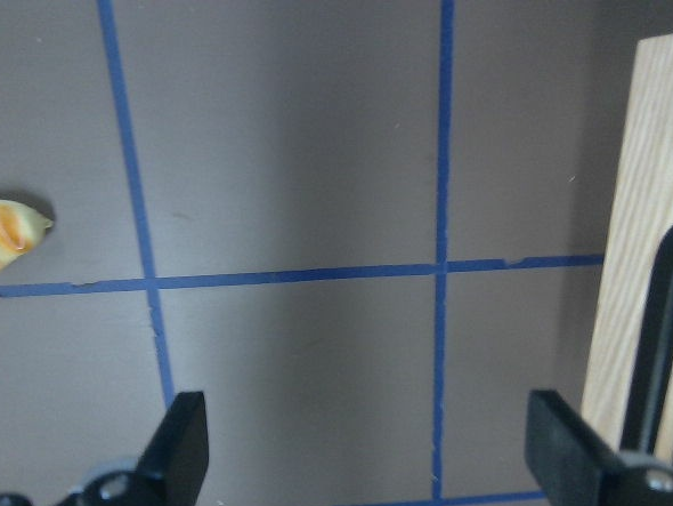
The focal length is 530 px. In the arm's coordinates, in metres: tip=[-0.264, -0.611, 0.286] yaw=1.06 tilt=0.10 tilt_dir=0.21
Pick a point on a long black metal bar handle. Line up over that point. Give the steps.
Long black metal bar handle: pixel (665, 299)
Spot straight below the gripper: (327, 224)
Gap right in the image ~ 0.124 m
Gap up in the image ~ 0.010 m, after correcting for the viewing angle (in raw pixels, the point is below the landing spot)
Image right, in the arm's axes = (cos(yaw), sin(yaw)) = (cos(1.06), sin(1.06)) = (0.489, 0.872)
Image up, in the arm's axes = (-sin(yaw), cos(yaw)) = (-0.872, 0.489)
Move = gap right * image right + gap up * image up = 0.124 * (0.489, 0.872) + 0.010 * (-0.872, 0.489) = (0.052, 0.113) m
Goal = tip + move = (-0.264, -0.611) + (0.052, 0.113) = (-0.212, -0.498) m
Length of the move = sqrt(0.052**2 + 0.113**2) = 0.124 m
Lined up before moving (within 0.02 m)? 0.124 >= 0.02, so no
